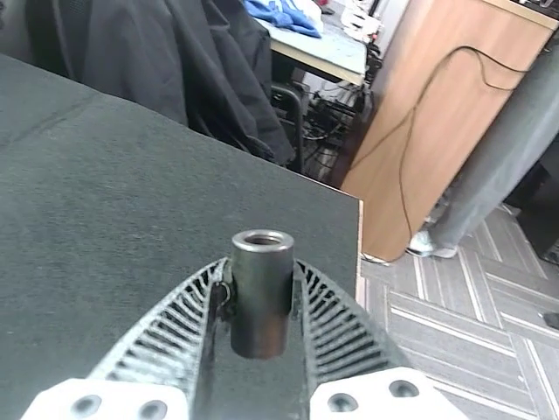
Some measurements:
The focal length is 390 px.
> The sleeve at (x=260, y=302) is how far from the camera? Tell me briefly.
Roughly 12.4 centimeters from the viewpoint.
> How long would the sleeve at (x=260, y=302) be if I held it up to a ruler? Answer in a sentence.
I'd guess 4.2 centimeters.
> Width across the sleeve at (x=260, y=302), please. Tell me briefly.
roughly 2.0 centimeters
